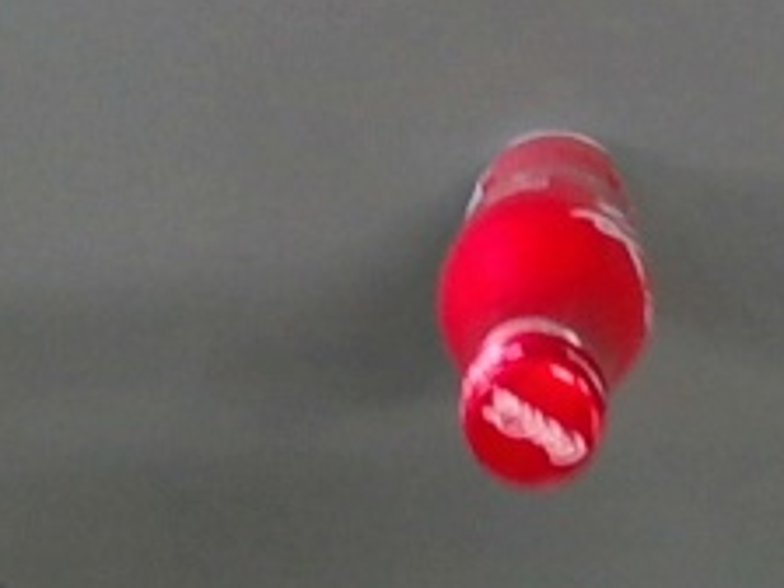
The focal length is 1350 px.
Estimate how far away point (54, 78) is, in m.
0.437
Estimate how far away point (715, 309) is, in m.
0.435
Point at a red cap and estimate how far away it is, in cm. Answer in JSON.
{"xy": [537, 400], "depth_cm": 24.8}
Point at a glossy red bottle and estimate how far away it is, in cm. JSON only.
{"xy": [544, 285], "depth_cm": 28.5}
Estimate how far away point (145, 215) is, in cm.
44.3
